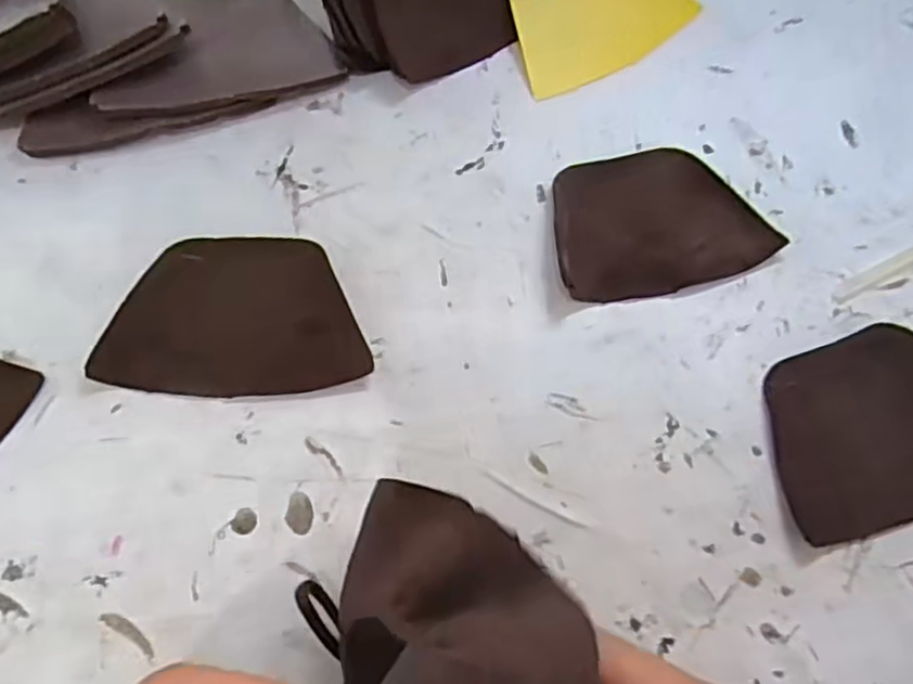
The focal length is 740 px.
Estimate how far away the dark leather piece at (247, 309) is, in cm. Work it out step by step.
Opposite edges: (85, 366), (373, 355)
Real size ~ 12.2 cm
Size in pixels = sqrt((373 - 85)**2 + (366 - 355)**2) = 288 px
Distance = focal length * real size / size in pixels = 740 * 12.2 / 288 = 31.3 cm
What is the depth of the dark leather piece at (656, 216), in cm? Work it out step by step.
Opposite edges: (563, 285), (788, 240)
Real size ~ 10.5 cm
Size in pixels = sqrt((788 - 563)**2 + (285 - 240)**2) = 229 px
Distance = focal length * real size / size in pixels = 740 * 10.5 / 229 = 33.9 cm
